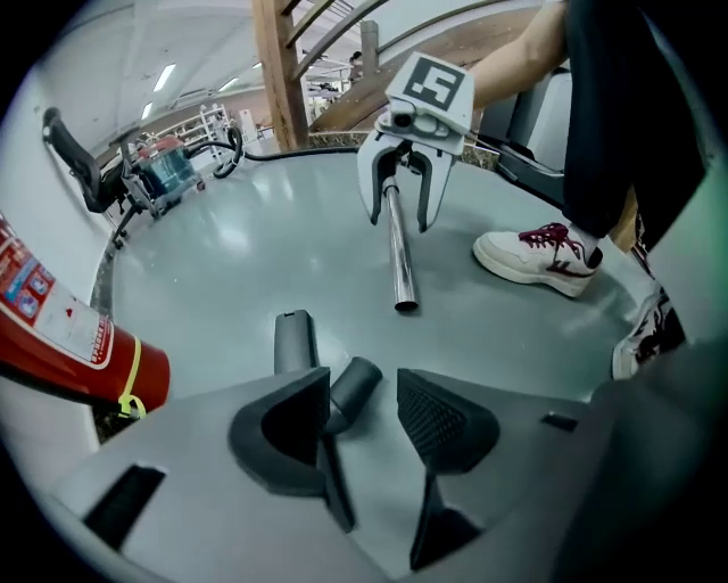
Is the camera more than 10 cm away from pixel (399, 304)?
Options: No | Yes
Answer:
Yes
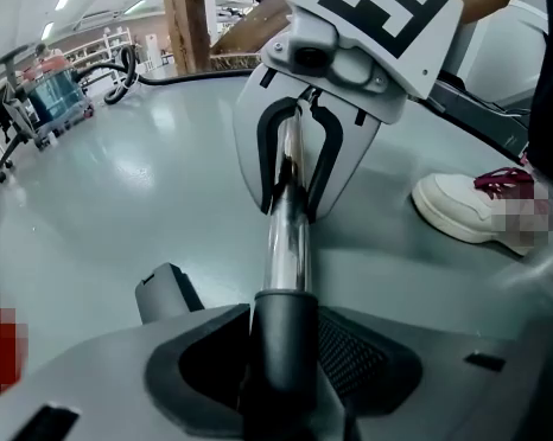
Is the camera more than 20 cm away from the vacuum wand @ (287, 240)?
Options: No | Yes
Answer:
No
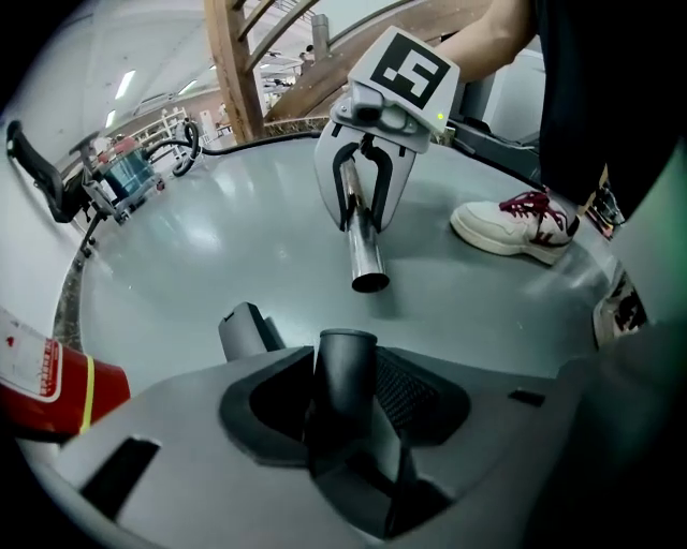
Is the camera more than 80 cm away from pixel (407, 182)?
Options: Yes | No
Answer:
No
